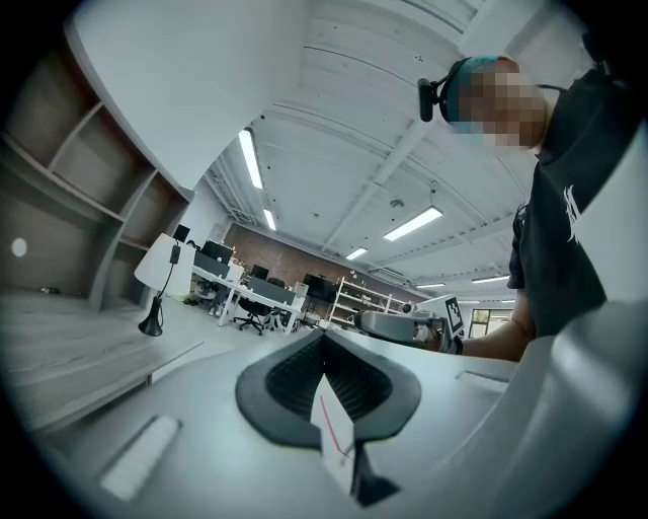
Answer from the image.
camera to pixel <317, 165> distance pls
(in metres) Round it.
2.1 m or so.

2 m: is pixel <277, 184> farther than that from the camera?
yes

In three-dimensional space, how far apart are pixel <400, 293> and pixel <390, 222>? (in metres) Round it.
Best guess: 3.3 m.

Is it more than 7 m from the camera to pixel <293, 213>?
no

